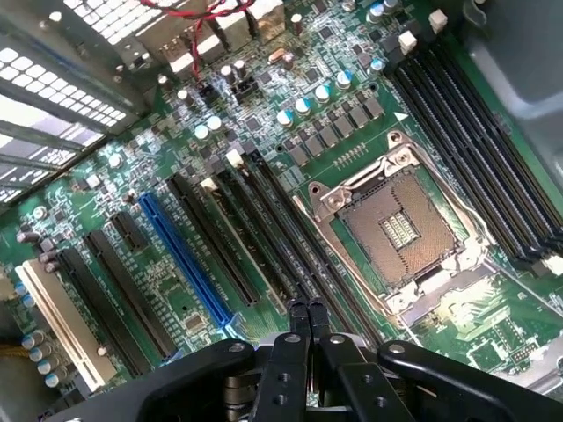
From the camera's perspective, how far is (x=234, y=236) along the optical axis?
21.0cm

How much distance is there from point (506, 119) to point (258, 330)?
195 millimetres

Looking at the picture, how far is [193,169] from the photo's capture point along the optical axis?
8.33 inches

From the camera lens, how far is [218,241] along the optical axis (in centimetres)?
20.2

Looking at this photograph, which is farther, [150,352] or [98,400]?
[150,352]

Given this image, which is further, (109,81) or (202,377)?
(109,81)

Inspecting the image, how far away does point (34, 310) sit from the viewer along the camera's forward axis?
0.211 m

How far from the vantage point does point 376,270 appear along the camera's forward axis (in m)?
0.204

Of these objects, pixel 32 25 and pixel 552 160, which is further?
pixel 552 160

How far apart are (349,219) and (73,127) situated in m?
0.161

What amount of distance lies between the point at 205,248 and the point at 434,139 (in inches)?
5.91

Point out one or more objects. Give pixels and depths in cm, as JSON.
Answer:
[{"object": "motherboard", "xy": [185, 299], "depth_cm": 21.3}]

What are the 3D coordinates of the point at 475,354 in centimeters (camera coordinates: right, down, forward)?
(11.6, 8.3, 20.4)

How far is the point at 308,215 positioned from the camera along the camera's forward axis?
0.682 feet

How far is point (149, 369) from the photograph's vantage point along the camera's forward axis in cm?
21.1

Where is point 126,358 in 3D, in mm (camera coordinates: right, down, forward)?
(-92, 85, 205)

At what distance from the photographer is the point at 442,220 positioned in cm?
20.3

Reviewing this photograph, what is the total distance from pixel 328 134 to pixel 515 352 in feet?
0.560
